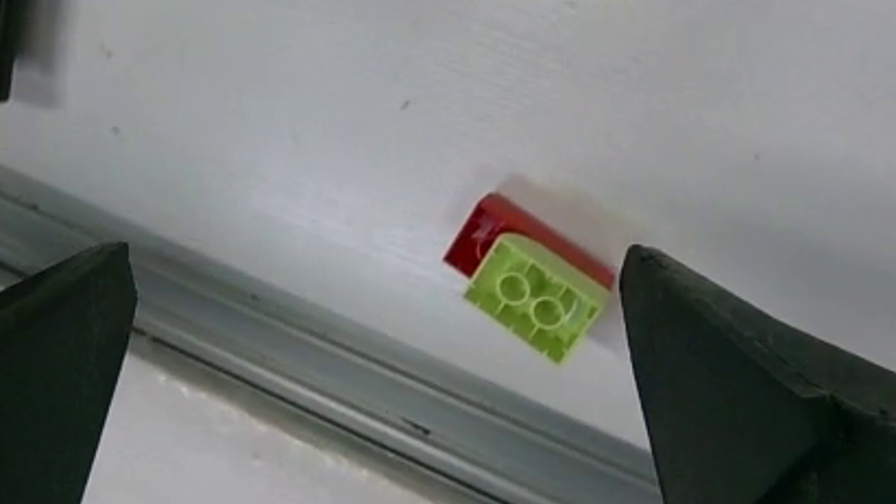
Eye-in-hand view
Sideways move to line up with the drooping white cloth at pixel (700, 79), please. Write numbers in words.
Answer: not in frame
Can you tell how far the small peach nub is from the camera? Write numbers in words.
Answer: no small peach nub in this image
